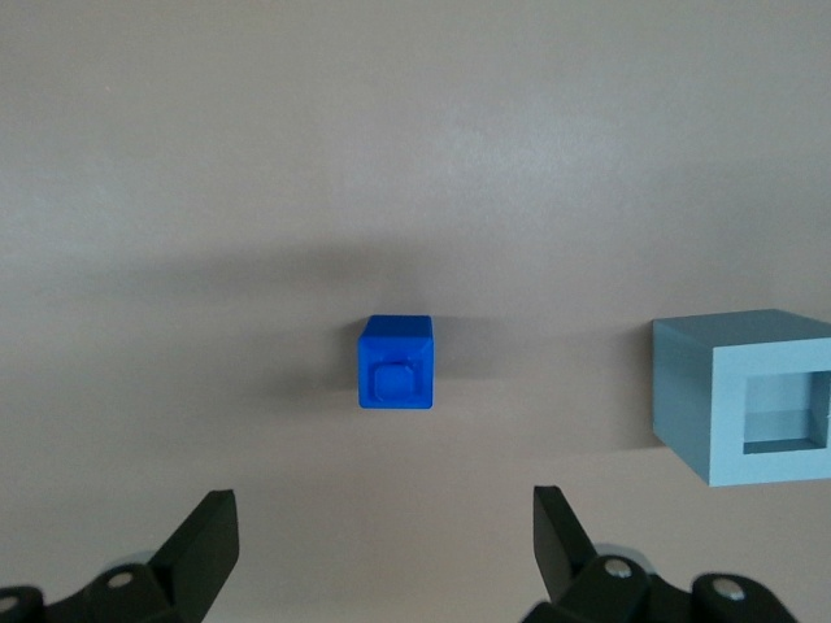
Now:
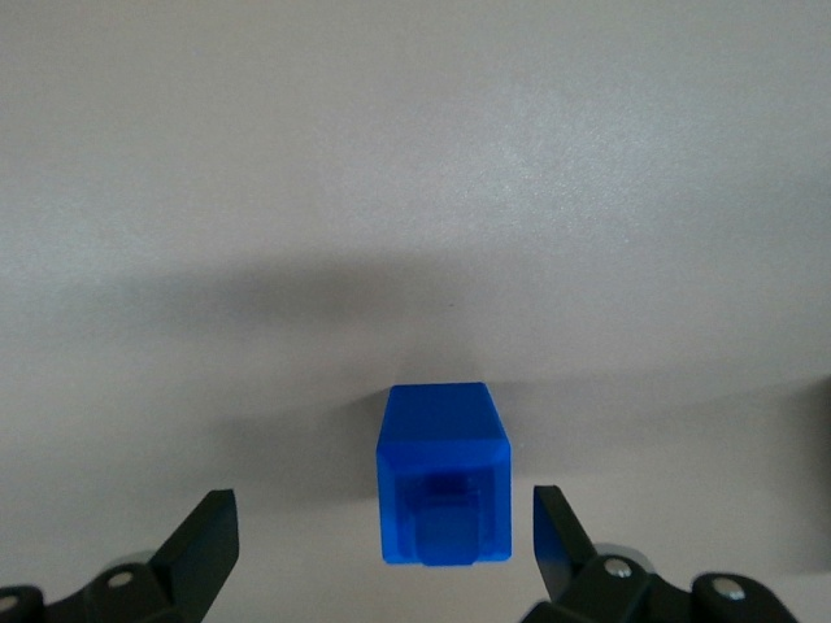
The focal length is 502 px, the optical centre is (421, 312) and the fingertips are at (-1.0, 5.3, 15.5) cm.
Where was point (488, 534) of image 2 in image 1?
[418, 391]
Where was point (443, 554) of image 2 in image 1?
[392, 397]
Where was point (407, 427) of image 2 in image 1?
[377, 333]
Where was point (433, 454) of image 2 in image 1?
[390, 345]
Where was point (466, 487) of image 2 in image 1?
[407, 362]
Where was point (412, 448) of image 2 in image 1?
[379, 341]
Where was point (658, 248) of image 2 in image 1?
[543, 235]
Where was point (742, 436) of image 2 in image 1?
[591, 359]
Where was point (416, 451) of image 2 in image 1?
[381, 343]
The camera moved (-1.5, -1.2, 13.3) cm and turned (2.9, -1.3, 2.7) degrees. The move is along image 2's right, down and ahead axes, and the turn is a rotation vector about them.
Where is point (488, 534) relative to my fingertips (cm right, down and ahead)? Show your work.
In image 1: (418, 391)
Lens distortion: small
Corrected for the turn = (418, 391) rotated by (-2.9, 1.3, -2.7) degrees = (434, 417)
Shift in y = 417 - 534 = -117 px
Pixels from centre = 417 - 312 = 105 px
Depth = (focal length × move down - pixels from centre × move ahead) / shift = (502 × (-1.2) - 105 × 13.3) / (-117) = (-602.4 - 1396.5) / (-117) = -1998.9 / (-117) = 17.1 cm
Right of the camera = (x - centre x) × depth / focal length = (488 - 421) × 17.1 / 502 = 2.3 cm
Down from the camera = (y - centre y) × depth / focal length = (534 - 312) × 17.1 / 502 = 7.6 cm
Offset = (right, down, depth) - fingertips = (2.3, 7.6, 17.1) - (-1.0, 5.3, 15.5) = (3.3, 2.3, 1.6) cm
Between the fingers? no
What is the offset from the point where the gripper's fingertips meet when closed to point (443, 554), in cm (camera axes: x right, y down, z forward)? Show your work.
In image 1: (392, 397)
Lens distortion: small
Corrected for the turn = (392, 397) rotated by (-2.9, 1.3, -2.7) degrees = (408, 424)
Shift in y = 424 - 554 = -130 px
Pixels from centre = 424 - 312 = 112 px
Depth = (focal length × move down - pixels from centre × move ahead) / shift = (502 × (-1.2) - 112 × 13.3) / (-130) = (-602.4 - 1489.6) / (-130) = -2092 / (-130) = 16.1 cm
Right of the camera = (x - centre x) × depth / focal length = (443 - 421) × 16.1 / 502 = 0.7 cm
Down from the camera = (y - centre y) × depth / focal length = (554 - 312) × 16.1 / 502 = 7.8 cm
Offset = (right, down, depth) - fingertips = (0.7, 7.8, 16.1) - (-1.0, 5.3, 15.5) = (1.7, 2.5, 0.6) cm
Between the fingers? no
